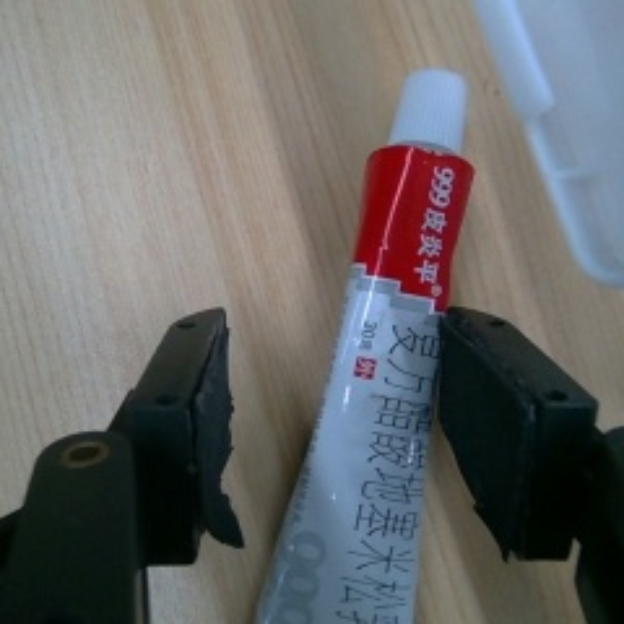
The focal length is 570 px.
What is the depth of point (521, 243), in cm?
12.4
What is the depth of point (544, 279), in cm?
12.3
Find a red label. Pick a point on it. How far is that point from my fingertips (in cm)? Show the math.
Where the fingertips would meet: at (334, 345), depth ~ 11.2 cm
Red label: at (419, 178), depth ~ 10.4 cm
Forward = object depth - fingertip depth = 10.4 - 11.2 = -0.8 cm
Right of the fingertips ~ 1.5 cm
Down from the fingertips ~ -3.1 cm
Distance = sqrt(forward**2 + right**2 + down**2) = sqrt((-0.8)**2 + 1.5**2 + (-3.1)**2) = 3.5 cm
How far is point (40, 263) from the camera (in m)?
0.124
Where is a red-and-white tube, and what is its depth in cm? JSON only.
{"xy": [341, 578], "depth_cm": 10.2}
